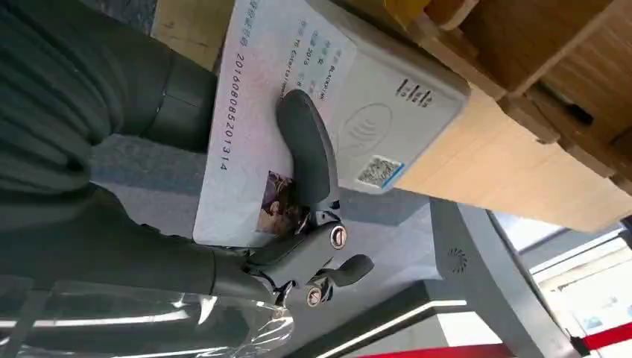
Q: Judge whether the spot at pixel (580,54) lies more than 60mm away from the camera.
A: yes
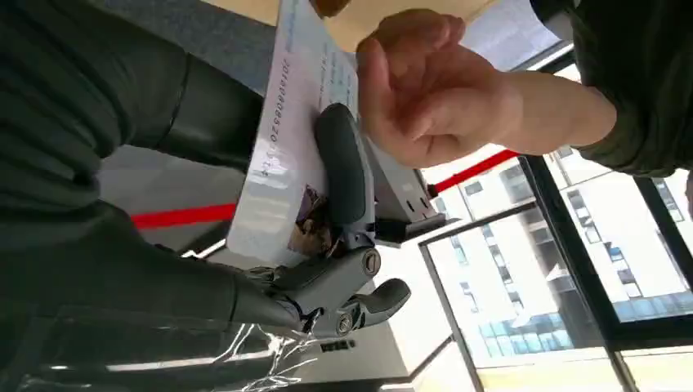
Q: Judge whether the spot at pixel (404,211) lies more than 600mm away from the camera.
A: yes
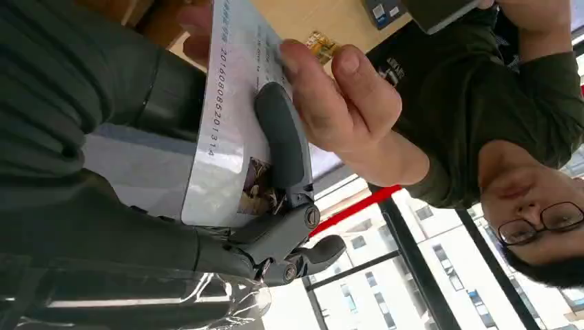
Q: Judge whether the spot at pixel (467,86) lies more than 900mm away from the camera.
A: no
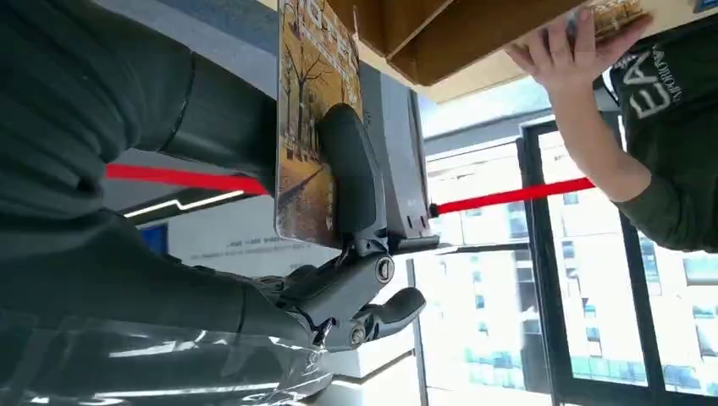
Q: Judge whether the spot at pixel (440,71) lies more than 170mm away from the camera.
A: yes
